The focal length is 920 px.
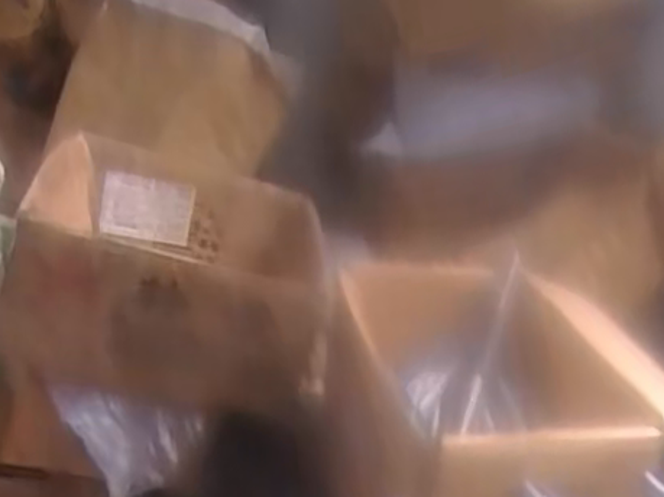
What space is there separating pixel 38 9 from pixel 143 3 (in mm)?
369

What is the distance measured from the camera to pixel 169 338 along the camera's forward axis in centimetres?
78.4

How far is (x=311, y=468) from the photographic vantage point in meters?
0.84

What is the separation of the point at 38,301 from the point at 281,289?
195mm

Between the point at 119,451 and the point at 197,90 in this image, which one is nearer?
the point at 119,451

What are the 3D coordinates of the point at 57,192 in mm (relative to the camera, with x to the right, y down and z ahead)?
(-257, -52, 871)

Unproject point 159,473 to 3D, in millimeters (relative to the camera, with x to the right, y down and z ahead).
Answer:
(-151, 197, 814)

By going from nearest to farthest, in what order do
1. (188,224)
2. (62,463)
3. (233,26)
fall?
(62,463), (188,224), (233,26)

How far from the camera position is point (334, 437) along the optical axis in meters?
0.84

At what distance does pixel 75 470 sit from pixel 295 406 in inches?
8.80

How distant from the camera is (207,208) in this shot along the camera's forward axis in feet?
3.24

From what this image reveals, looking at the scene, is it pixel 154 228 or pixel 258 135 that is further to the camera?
pixel 258 135

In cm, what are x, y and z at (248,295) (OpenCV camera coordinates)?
(-7.1, 4.0, 78.0)

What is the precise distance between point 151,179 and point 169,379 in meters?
0.26

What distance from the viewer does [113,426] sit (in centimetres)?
81.5

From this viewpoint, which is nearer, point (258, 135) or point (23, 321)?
point (23, 321)

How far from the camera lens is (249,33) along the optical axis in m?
1.28

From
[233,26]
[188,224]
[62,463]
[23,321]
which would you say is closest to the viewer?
[23,321]

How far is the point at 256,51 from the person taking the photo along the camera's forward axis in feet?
4.29

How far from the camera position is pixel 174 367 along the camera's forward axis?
0.79m

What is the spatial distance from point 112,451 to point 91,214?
0.807 feet

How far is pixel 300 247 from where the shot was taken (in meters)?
1.00

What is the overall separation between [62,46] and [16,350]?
2.584 ft
